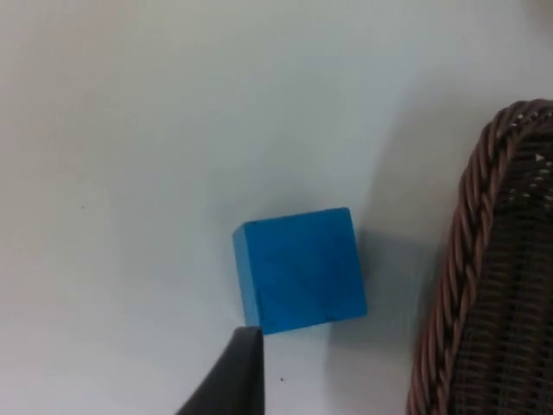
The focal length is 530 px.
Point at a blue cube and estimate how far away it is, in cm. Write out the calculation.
Position in the image: (300, 271)
Edges: (289, 215), (308, 326)
Size in the image = √((308 − 289)² + (326 − 215)²) = 113 px
True size ≈ 4.8 cm
Depth = focal length × true size ÷ size in the image = 530 × 4.8 ÷ 113 = 22.5 cm
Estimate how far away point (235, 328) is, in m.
0.265
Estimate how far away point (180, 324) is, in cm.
26.4
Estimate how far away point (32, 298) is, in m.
0.254
